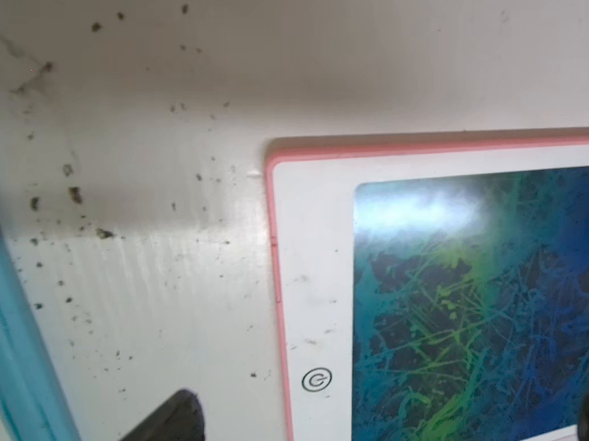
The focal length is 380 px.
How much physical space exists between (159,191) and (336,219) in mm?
57

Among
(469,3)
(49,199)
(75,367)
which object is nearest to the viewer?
(469,3)

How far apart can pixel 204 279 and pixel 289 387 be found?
0.206 feet

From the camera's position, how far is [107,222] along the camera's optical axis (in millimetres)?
138

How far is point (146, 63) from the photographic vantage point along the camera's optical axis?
0.385 feet

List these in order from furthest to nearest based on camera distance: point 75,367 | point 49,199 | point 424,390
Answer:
point 424,390
point 75,367
point 49,199

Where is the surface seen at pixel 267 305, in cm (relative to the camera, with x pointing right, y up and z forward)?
(-0.8, -3.0, 15.7)

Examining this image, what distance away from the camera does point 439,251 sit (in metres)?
0.151

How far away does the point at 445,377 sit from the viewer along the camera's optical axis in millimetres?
185

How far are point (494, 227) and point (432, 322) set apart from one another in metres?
0.050

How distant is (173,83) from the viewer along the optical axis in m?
0.120

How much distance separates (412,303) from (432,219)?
3.9cm

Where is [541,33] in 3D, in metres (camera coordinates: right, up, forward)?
(0.087, 0.062, 0.116)

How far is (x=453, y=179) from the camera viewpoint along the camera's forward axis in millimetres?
137

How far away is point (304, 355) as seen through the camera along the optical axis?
169mm

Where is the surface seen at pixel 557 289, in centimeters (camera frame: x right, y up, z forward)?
(12.9, -3.3, 16.7)

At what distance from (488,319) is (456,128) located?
93 mm

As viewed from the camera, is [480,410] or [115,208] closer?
[115,208]

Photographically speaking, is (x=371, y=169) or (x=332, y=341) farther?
(x=332, y=341)

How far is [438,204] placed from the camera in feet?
0.463

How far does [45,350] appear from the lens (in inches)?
6.21

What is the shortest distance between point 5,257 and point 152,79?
0.067m
